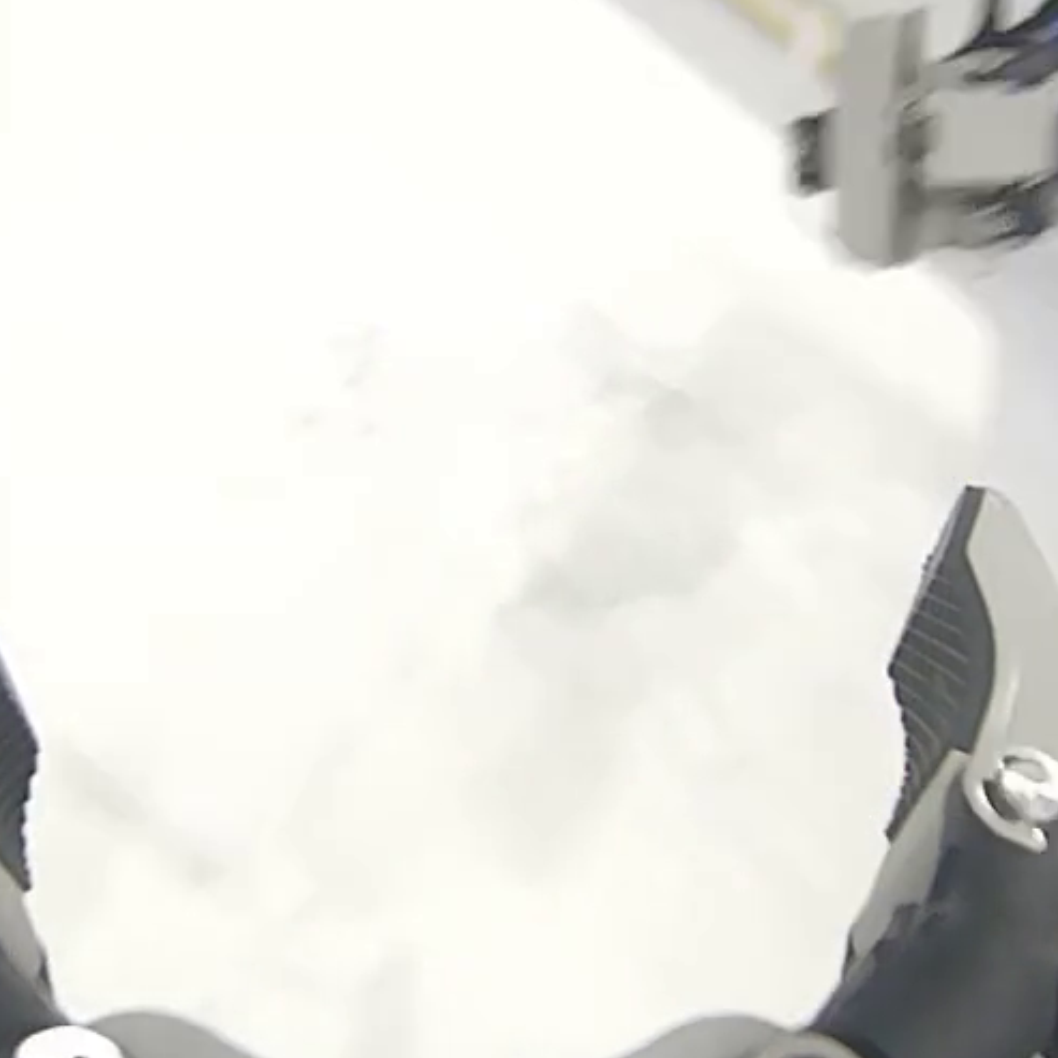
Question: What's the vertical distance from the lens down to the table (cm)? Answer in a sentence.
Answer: The lens's height over the table is 28 centimeters.

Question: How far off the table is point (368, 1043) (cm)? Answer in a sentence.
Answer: Relative to the table, the height of point (368, 1043) is 0 centimeters.

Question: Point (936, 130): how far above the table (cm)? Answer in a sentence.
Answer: Point (936, 130) is 21 centimeters above the table.

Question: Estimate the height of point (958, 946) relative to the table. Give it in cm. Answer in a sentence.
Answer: Measured up from the table, point (958, 946) is at 23 centimeters.

